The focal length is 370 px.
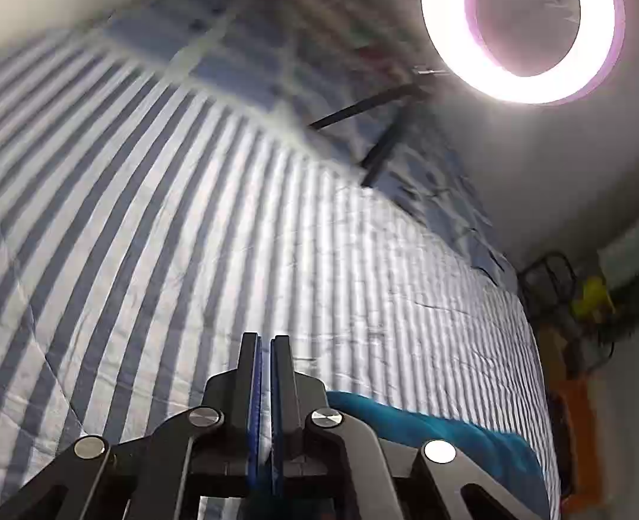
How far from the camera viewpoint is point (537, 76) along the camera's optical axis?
0.335m

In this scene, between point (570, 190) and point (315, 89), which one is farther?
point (570, 190)

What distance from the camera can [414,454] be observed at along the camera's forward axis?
0.241ft

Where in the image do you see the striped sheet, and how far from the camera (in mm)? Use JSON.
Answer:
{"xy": [87, 233], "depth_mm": 218}

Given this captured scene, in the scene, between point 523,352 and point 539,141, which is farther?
point 539,141

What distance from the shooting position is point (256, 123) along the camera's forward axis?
43.6 cm

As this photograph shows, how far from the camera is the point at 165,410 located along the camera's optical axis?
7.54 inches

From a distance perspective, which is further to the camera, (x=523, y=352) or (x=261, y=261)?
(x=523, y=352)

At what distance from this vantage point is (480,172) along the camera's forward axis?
168.9 centimetres

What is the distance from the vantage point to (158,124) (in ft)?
1.061

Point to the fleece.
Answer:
[443,435]

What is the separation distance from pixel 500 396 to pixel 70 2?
2.582 feet

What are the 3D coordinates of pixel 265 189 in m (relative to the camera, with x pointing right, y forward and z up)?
(-0.056, 0.369, 0.074)

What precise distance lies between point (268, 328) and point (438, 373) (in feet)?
0.766

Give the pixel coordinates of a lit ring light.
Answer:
(523, 5)

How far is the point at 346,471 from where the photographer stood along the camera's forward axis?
64 mm

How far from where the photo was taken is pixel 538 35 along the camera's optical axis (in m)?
0.302

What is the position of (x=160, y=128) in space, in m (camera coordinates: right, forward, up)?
(-0.157, 0.321, 0.133)

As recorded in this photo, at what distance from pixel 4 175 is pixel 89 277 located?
11.3 centimetres

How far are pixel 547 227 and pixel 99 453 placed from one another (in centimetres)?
243.1
